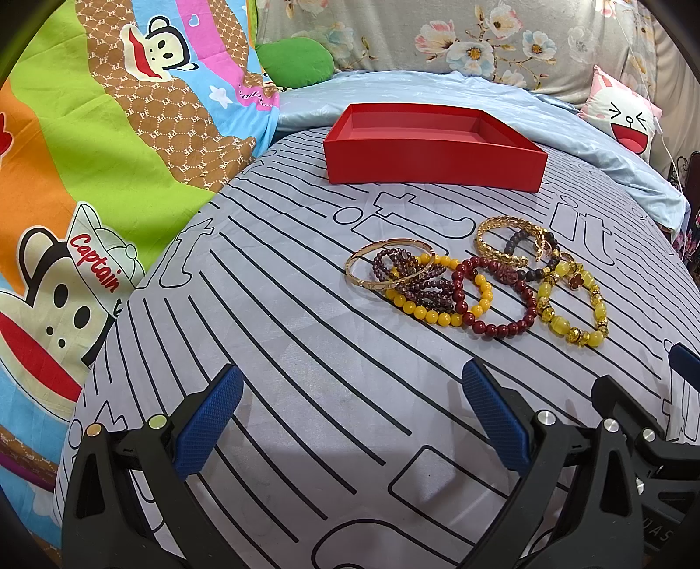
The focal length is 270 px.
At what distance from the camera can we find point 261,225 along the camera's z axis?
0.757ft

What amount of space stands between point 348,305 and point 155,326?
14.5cm

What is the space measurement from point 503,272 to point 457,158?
0.135m

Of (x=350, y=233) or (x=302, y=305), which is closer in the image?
(x=302, y=305)

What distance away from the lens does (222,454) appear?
0.339 ft

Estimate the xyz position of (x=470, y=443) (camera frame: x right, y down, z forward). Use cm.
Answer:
(5.6, 7.3, 10.0)

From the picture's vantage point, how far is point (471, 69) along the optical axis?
813 mm

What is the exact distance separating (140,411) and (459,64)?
1392 millimetres

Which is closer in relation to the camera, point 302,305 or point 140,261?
point 302,305

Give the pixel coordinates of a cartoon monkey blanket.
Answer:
(101, 184)

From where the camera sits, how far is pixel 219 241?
220mm

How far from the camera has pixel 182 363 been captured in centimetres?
14.0

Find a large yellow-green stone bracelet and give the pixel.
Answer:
[573,333]

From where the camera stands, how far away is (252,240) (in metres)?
0.216

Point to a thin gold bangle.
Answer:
(372, 258)

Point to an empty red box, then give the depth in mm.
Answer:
(433, 162), 238 mm

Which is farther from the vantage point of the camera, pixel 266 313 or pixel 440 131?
pixel 440 131

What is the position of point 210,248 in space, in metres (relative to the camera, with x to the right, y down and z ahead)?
(-0.125, -0.032, 0.216)

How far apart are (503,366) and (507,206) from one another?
0.172m

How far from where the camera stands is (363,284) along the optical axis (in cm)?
16.8

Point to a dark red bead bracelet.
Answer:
(503, 328)

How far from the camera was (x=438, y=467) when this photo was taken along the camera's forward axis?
0.310ft
